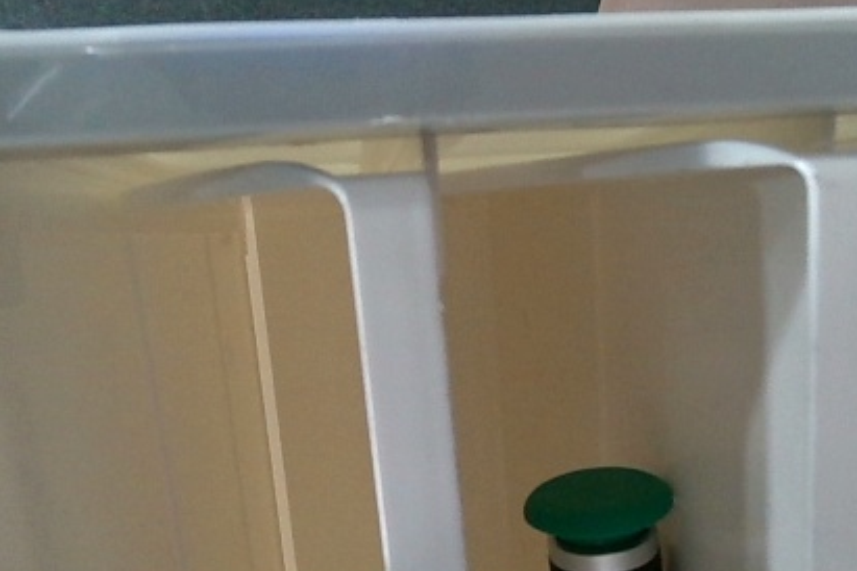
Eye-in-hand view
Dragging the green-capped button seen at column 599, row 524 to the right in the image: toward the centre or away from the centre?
Away from the centre.

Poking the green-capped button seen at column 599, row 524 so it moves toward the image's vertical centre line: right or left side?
Right.

